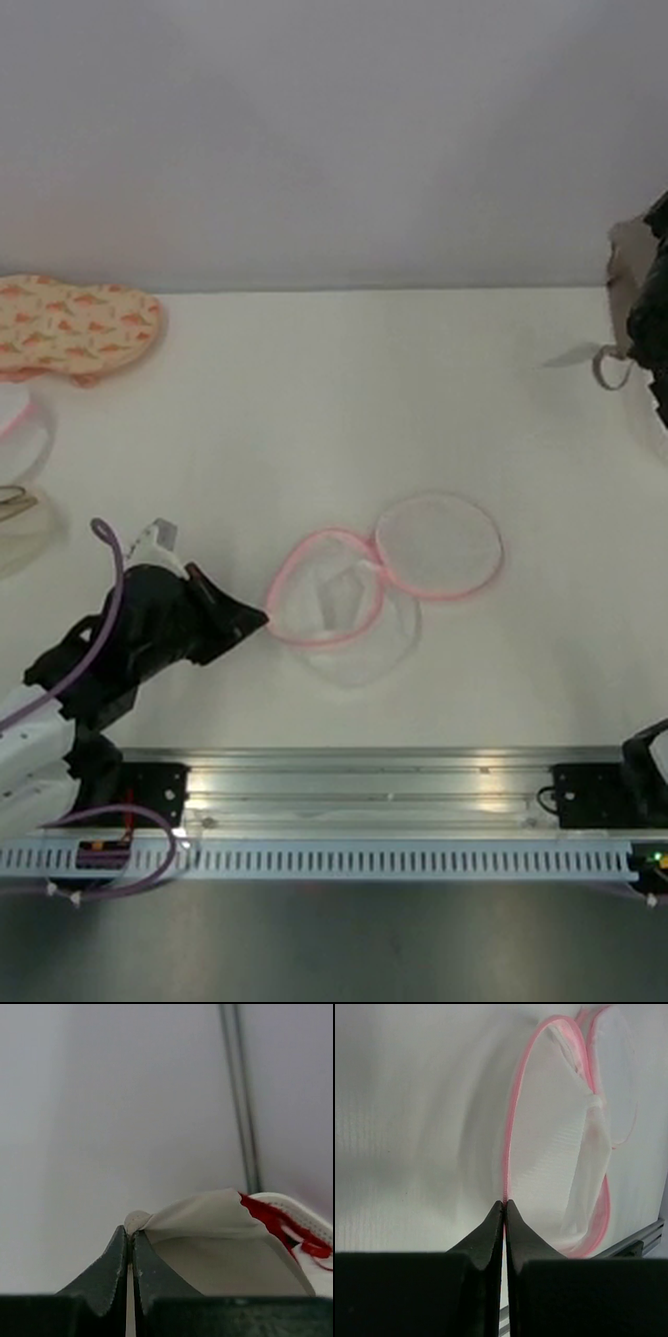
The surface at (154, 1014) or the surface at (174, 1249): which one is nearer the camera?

surface at (174, 1249)

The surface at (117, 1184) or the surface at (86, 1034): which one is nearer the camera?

surface at (86, 1034)

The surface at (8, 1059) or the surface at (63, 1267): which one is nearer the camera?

surface at (8, 1059)

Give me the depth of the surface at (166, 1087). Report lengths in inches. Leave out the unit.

22.3

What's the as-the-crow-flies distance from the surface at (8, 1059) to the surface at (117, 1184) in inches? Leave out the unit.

10.7

